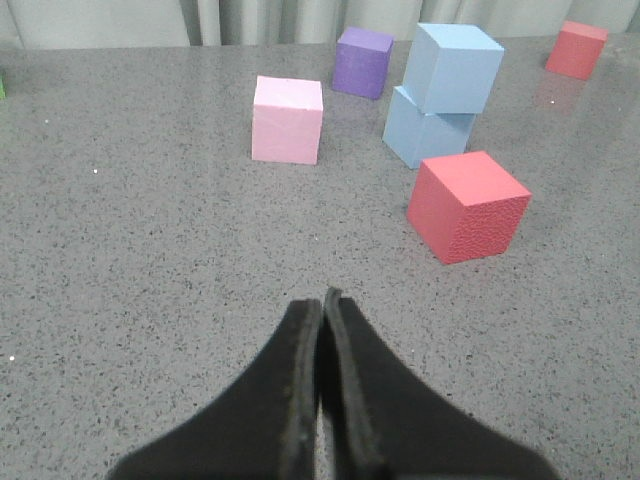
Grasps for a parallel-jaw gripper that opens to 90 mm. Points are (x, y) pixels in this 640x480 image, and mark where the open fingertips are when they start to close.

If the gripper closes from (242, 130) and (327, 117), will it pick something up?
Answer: Yes

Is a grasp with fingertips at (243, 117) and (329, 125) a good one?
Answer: Yes

